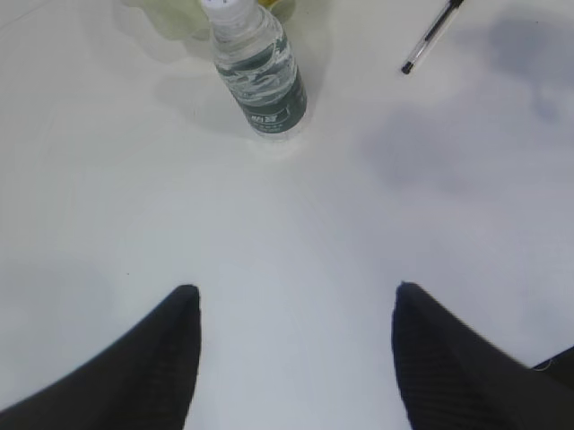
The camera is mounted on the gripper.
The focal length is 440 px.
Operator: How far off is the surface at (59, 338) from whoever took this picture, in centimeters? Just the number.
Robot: 41.5
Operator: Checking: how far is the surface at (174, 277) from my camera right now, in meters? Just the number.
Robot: 0.410
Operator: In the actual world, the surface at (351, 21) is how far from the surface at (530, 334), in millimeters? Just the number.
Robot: 328
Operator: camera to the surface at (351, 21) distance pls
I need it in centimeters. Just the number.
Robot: 44.8
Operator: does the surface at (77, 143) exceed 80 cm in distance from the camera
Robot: no
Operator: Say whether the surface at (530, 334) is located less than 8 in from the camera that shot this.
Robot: no
